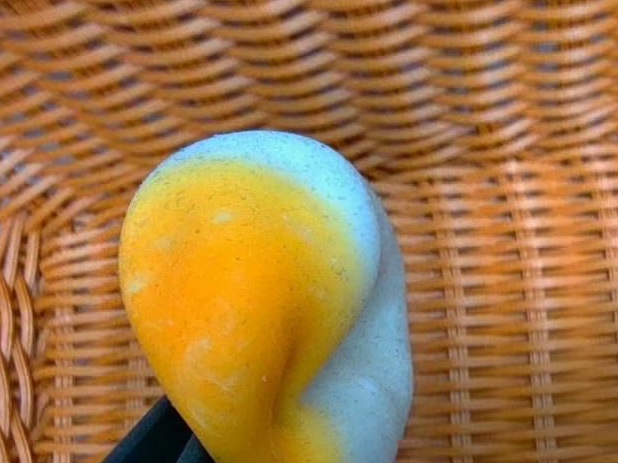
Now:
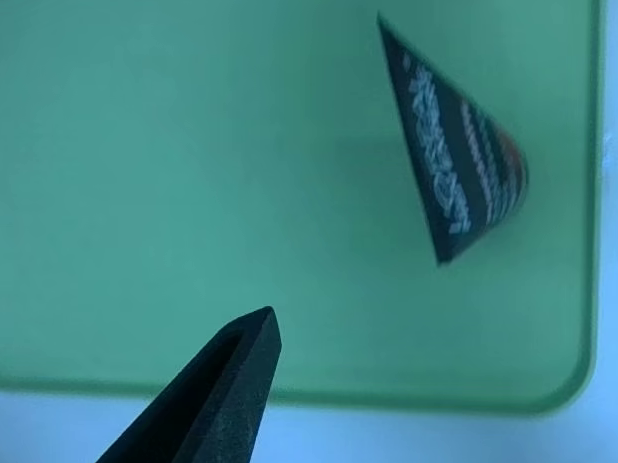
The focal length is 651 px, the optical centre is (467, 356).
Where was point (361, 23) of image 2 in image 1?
out of view
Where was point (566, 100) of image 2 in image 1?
out of view
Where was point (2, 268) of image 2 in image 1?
out of view
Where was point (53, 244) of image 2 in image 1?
out of view
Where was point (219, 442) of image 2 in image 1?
on the gripper
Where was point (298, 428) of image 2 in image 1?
out of view
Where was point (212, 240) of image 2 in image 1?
out of view
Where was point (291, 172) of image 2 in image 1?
out of view
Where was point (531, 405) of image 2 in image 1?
out of view
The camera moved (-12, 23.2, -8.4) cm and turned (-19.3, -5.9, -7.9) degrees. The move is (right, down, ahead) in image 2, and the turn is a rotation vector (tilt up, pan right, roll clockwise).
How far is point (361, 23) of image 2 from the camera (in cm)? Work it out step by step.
Same point in image 1: out of view, so can't triangulate
Estimated depth: about 32.4 cm
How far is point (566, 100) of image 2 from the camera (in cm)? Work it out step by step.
Same point in image 1: out of view, so can't triangulate
Estimated depth: about 31.1 cm
